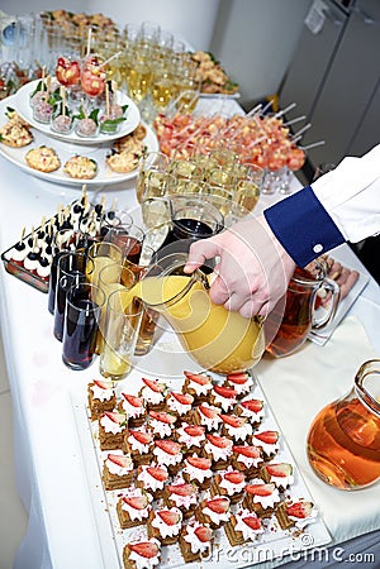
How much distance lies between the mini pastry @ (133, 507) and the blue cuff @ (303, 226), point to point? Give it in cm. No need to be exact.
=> 43 cm.
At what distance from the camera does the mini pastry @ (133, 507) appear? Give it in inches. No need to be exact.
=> 43 in.
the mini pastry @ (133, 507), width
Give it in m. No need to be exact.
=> 0.04 m.
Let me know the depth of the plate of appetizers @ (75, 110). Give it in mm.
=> 1652 mm.
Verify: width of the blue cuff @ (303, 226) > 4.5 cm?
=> Yes.
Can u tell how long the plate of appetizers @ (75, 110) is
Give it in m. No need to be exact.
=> 0.22 m.
